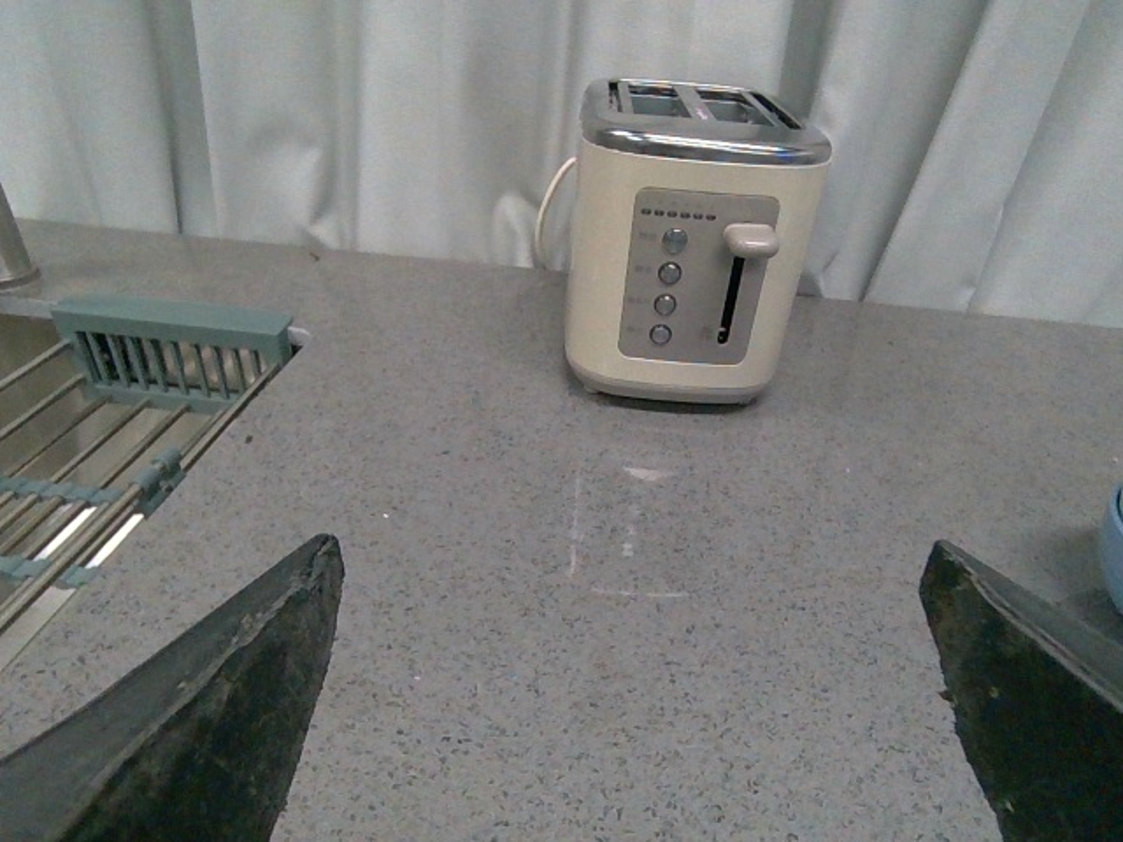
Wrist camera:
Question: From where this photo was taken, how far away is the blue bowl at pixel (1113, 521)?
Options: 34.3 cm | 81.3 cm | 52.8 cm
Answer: 34.3 cm

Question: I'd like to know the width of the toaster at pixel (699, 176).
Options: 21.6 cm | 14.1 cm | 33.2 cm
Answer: 14.1 cm

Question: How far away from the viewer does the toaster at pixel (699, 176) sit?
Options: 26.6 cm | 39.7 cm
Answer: 39.7 cm

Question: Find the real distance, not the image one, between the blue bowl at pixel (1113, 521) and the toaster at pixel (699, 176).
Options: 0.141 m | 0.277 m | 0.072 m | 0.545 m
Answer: 0.277 m

